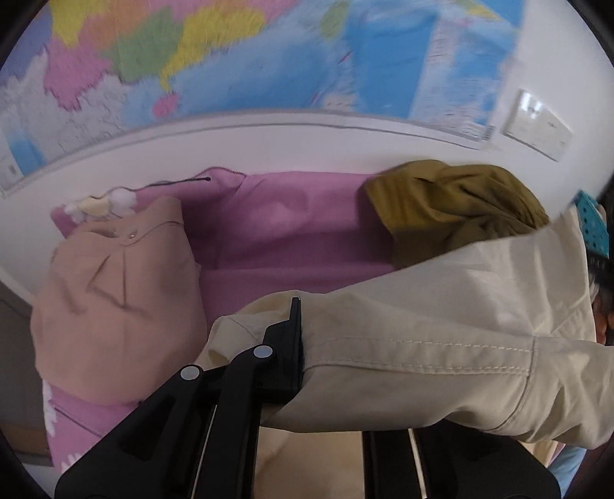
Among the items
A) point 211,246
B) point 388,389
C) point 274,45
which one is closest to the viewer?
point 388,389

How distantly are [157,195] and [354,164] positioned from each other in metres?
0.232

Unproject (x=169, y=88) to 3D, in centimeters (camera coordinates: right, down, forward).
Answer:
(-11.7, -13.5, 14.4)

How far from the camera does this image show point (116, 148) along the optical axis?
0.175 m

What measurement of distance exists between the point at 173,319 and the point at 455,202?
1.117ft

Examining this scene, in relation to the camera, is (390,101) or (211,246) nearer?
(390,101)

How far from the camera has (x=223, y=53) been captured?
0.427ft

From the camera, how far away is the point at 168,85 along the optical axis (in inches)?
5.57

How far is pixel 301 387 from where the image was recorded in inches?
2.69

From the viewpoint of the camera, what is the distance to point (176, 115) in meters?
0.167

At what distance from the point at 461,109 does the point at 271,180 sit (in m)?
0.229

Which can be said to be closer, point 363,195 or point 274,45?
point 274,45

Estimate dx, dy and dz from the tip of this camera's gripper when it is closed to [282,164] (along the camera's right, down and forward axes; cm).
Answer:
(-2.4, -11.8, 10.4)

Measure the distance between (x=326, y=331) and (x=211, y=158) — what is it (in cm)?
20.6

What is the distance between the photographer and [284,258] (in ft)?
0.969

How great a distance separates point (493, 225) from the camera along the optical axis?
0.766 ft

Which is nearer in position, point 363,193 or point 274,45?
point 274,45

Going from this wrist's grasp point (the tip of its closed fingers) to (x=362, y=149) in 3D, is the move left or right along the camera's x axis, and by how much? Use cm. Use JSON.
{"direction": "right", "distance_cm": 5.8}

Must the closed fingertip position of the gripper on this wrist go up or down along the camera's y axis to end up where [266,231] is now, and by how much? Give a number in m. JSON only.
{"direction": "up", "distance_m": 0.052}

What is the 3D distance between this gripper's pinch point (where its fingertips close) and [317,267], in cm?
17.0

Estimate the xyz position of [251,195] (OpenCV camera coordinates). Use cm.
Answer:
(-6.2, -5.6, 25.9)

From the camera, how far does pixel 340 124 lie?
0.656 ft

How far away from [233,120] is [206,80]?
0.048 m

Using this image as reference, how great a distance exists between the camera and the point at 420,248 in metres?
0.272

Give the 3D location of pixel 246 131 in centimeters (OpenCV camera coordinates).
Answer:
(-5.5, -10.6, 19.7)

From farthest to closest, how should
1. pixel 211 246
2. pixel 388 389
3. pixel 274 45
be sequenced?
pixel 211 246
pixel 274 45
pixel 388 389

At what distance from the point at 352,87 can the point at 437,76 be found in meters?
0.087
